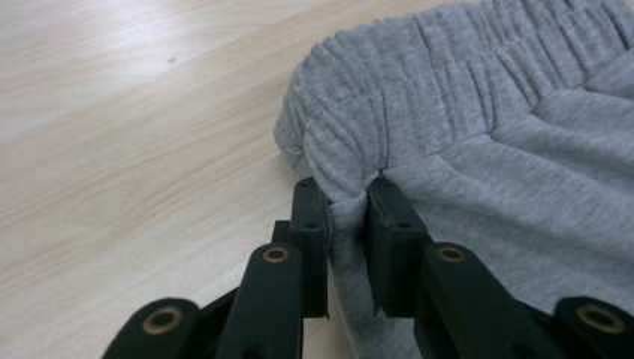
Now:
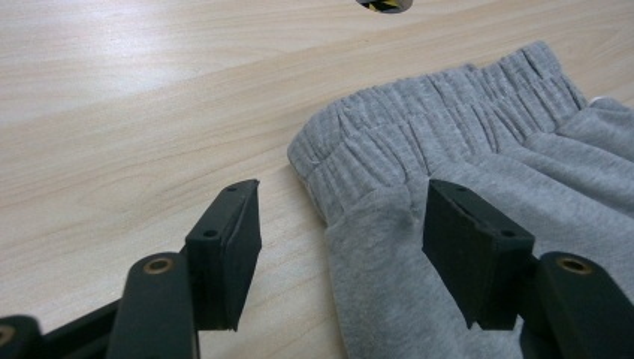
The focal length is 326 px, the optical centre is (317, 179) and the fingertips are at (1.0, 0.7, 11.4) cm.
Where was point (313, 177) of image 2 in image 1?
[300, 167]
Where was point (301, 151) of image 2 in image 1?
[284, 138]
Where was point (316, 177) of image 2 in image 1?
[303, 168]
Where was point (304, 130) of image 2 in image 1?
[282, 113]
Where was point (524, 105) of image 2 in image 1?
[545, 49]
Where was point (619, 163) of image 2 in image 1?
out of view
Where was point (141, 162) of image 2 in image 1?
[121, 170]
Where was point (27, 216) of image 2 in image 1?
[15, 239]
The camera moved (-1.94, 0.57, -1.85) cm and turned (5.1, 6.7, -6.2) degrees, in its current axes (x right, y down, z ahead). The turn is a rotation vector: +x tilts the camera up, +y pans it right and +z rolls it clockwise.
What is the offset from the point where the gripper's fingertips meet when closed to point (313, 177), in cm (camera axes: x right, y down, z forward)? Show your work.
Match in image 1: (300, 167)
Lens distortion: small
Without the rotation = (300, 167) rotated by (-5.1, -6.7, 6.2) degrees = (261, 192)
Shift in x = 261 - 313 = -52 px
Pixels from centre = 261 - 317 = -56 px
Depth = (focal length * move right - pixels from centre * move ahead) / shift = (326 * (-1.94) - (-56) * (-1.85)) / (-52) = (-632.44 - 103.6) / (-52) = -736.04 / (-52) = 14.2 cm
Right of the camera = (x - centre x) * depth / focal length = (313 - 317) * 14.2 / 326 = -0.2 cm
Down from the camera = (y - centre y) * depth / focal length = (177 - 179) * 14.2 / 326 = -0.1 cm
From the fingertips = (right, down, depth) - fingertips = (-0.2, -0.1, 14.2) - (1.0, 0.7, 11.4) = (-1.2, -0.8, 2.8) cm
If I closed now, would that point be between the fingertips? no
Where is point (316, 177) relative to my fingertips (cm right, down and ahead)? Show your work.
Match in image 1: (303, 168)
Lens distortion: small
Without the rotation = (303, 168) rotated by (-5.1, -6.7, 6.2) degrees = (264, 194)
Shift in x = 264 - 316 = -52 px
Pixels from centre = 264 - 317 = -53 px
Depth = (focal length * move right - pixels from centre * move ahead) / shift = (326 * (-1.94) - (-53) * (-1.85)) / (-52) = (-632.44 - 98.05) / (-52) = -730.49 / (-52) = 14.0 cm
Right of the camera = (x - centre x) * depth / focal length = (316 - 317) * 14.0 / 326 = 0.0 cm
Down from the camera = (y - centre y) * depth / focal length = (177 - 179) * 14.0 / 326 = -0.1 cm
From the fingertips = (right, down, depth) - fingertips = (0.0, -0.1, 14.0) - (1.0, 0.7, 11.4) = (-1.0, -0.8, 2.6) cm
If I closed now, would that point be between the fingertips? no
